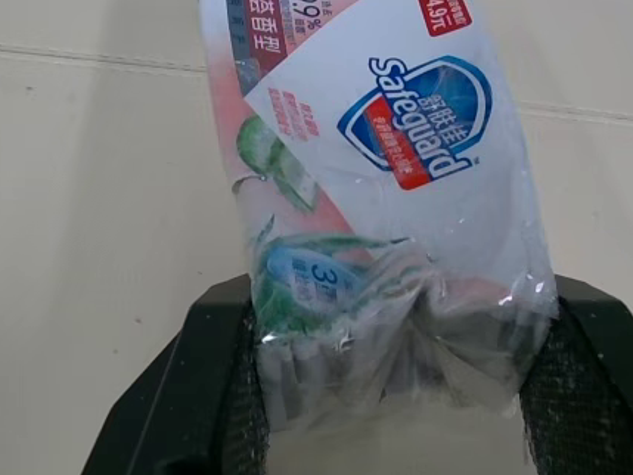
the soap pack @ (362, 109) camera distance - 10.1 cm
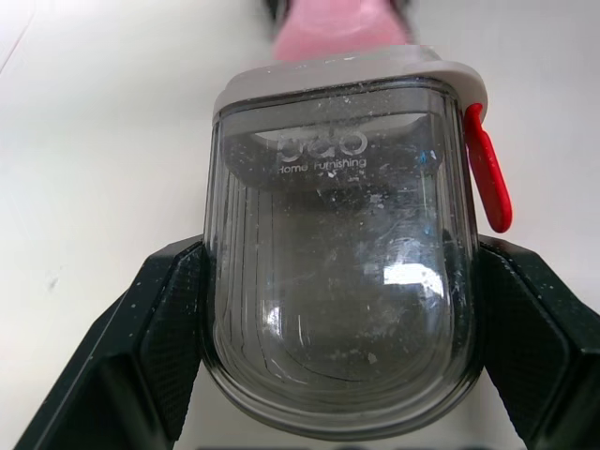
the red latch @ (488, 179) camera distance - 8.7 cm
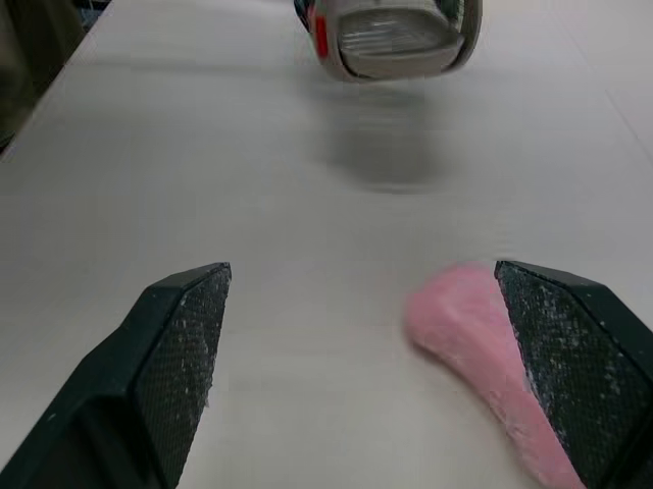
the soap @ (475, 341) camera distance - 14.4 cm
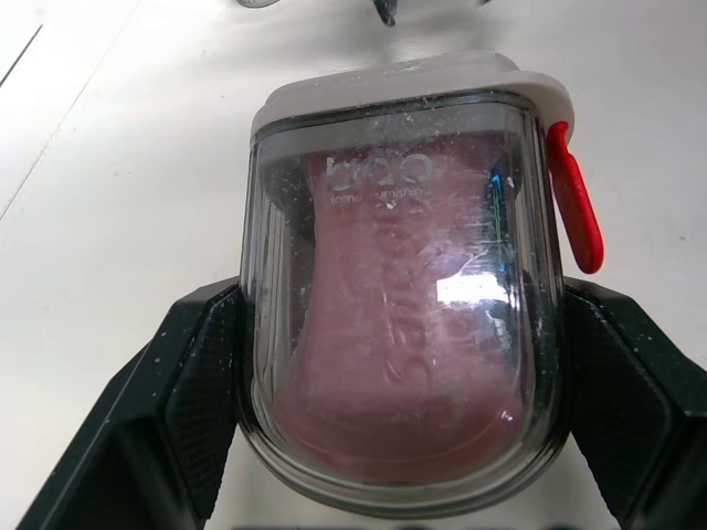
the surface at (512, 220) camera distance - 7.8 cm
